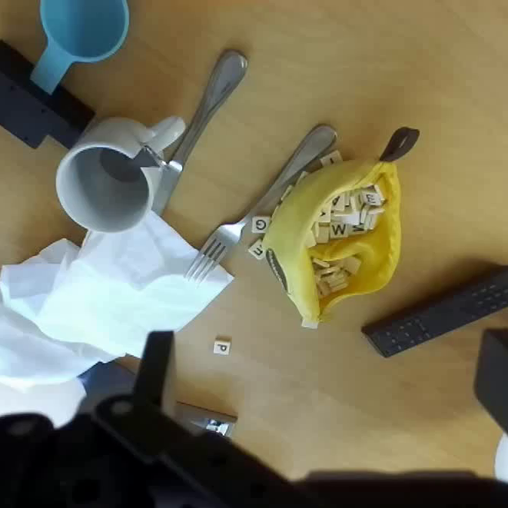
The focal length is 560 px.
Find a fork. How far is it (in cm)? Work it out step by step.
Position in the image: (320, 139)
Edge pixels: (187, 278), (331, 127)
Span in pixels = sqrt((331 - 187)**2 + (278 - 127)**2) = 209 px
Actual span ~ 22.0 cm
Depth = focal length * actual span / span in pixels = 560 * 22.0 / 209 = 58.9 cm
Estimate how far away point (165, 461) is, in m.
0.091
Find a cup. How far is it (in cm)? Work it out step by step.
Position in the image: (105, 181)
Edge pixels: (82, 226), (141, 124)
Span in pixels = sqrt((141 - 82)**2 + (226 - 124)**2) = 118 px
Actual span ~ 10.5 cm
Depth = focal length * actual span / span in pixels = 560 * 10.5 / 118 = 49.8 cm
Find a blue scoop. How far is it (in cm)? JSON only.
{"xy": [84, 24], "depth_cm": 49.8}
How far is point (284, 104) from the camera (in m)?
0.528
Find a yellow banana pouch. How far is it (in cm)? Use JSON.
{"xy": [358, 174], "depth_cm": 50.6}
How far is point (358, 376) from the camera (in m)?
0.705
